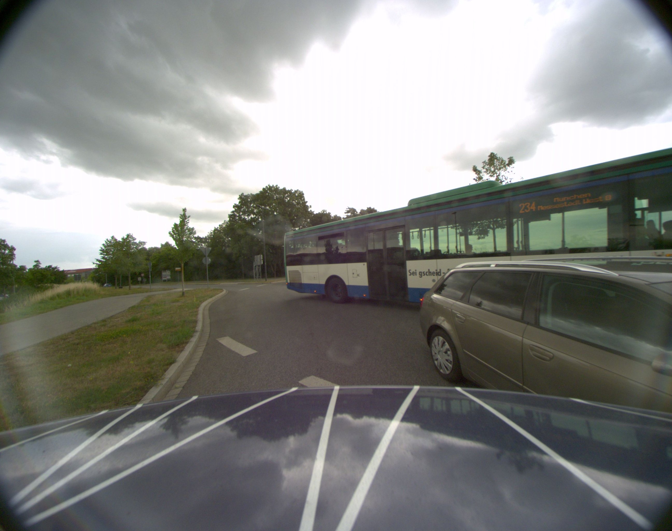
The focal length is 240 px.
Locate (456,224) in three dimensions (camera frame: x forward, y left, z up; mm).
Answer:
(7556, -3814, 1380)

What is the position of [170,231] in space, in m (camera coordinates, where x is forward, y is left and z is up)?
(13.46, 9.50, 2.07)

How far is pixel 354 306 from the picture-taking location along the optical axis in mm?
8487

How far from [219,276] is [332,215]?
26.6 metres

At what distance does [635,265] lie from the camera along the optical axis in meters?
3.65

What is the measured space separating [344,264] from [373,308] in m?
1.78

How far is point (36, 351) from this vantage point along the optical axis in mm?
5141

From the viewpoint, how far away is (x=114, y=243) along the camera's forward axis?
2886 centimetres

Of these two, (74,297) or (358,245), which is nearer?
(358,245)

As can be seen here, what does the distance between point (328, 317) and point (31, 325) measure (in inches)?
421

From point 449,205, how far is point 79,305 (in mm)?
19952

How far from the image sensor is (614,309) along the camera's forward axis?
1.42 meters

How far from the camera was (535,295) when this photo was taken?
6.27 ft

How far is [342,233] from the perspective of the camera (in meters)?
8.09

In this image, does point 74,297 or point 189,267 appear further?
point 189,267

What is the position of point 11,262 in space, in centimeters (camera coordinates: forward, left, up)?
(2032, 2804, 48)

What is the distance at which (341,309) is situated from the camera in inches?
322

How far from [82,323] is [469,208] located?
40.7ft

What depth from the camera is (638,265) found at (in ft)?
11.9

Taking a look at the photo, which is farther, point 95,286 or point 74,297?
point 95,286

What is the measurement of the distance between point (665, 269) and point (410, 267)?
4043mm

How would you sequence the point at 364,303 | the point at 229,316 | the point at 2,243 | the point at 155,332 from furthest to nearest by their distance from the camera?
the point at 2,243, the point at 364,303, the point at 229,316, the point at 155,332

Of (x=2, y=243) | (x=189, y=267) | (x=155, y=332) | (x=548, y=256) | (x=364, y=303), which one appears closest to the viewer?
(x=548, y=256)
